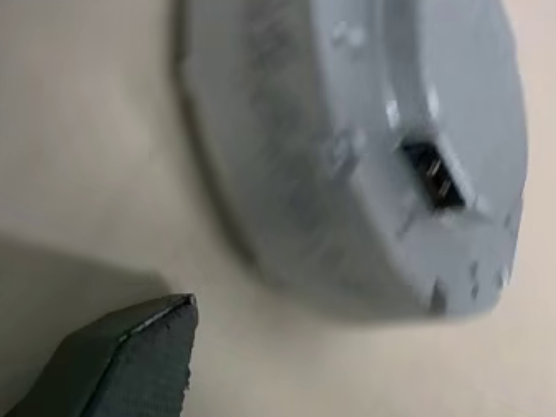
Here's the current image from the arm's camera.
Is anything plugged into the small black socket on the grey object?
No, it's empty
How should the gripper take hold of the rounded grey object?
Grip it gently by its outer edges, keeping the fingertip clear of the small black connector.
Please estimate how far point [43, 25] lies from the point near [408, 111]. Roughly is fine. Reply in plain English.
From point [43, 25] to the point near [408, 111] it is 0.05 m.
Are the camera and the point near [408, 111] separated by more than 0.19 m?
no
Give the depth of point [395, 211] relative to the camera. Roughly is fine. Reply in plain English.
Relative to the camera, point [395, 211] sits at a depth of 0.09 m.
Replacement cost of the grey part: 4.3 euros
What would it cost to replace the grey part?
Replacing the grey part would cost 4.3 euros.
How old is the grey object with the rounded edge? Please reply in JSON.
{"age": null, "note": "can't tell from the photo"}
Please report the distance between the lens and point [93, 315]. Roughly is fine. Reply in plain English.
The camera is separated from point [93, 315] by 0.09 m.
